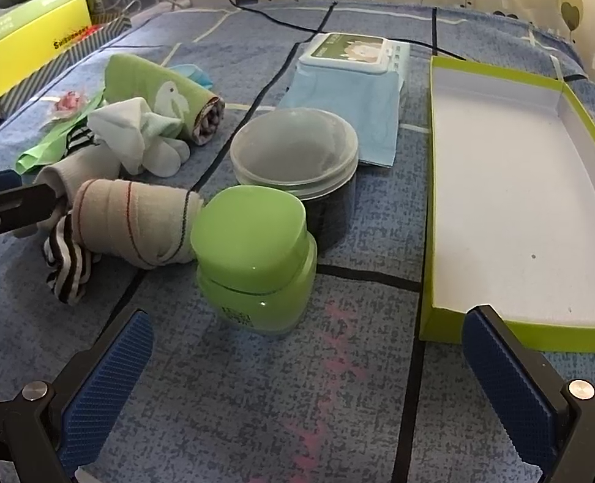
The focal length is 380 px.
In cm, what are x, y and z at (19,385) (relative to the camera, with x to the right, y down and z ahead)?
(-16.3, 9.0, 16.6)

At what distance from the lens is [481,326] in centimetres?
9.4

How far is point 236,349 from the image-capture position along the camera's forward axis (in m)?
0.19

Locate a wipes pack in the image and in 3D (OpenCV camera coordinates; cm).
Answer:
[349,79], at (3.5, -10.9, 23.6)

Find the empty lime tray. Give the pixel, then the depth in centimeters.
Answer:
[542, 190], 24.1 centimeters

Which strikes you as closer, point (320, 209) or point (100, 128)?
point (320, 209)

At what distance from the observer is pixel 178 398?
168 millimetres

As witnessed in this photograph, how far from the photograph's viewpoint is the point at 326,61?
240 millimetres

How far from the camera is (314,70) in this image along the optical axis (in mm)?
239

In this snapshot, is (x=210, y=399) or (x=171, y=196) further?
(x=171, y=196)

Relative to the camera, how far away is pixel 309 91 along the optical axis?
0.24 metres

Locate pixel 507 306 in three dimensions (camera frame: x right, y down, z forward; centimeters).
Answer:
(11.6, 3.9, 18.5)

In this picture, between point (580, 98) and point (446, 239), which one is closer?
point (446, 239)

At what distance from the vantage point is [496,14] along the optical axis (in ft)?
1.57

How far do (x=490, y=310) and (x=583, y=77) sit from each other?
41.7 centimetres

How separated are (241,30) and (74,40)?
13.89 inches

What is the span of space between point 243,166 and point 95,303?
12.5 centimetres

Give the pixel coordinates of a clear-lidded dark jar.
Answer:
[297,165]

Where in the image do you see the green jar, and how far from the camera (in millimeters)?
(254,260), 149 millimeters

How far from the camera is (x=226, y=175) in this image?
273 mm

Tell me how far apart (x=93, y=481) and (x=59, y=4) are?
2.328 feet
